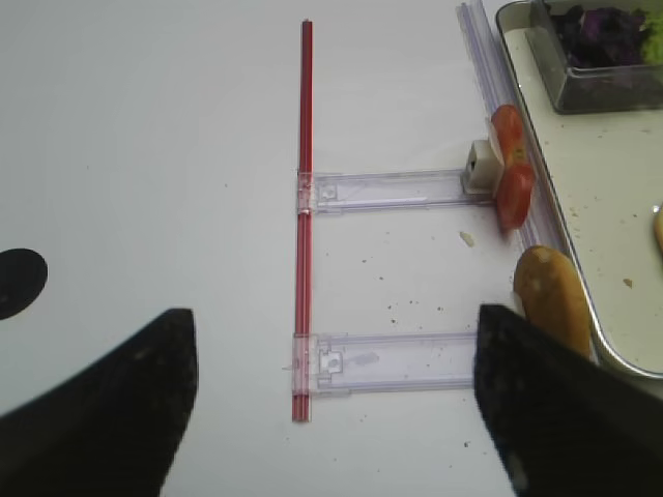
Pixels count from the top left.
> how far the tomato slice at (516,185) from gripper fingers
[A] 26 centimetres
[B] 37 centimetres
A
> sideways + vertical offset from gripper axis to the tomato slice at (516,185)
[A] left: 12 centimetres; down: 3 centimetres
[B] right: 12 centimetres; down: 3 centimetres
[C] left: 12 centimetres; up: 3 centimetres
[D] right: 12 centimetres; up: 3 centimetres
B
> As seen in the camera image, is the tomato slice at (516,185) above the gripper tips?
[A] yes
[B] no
A
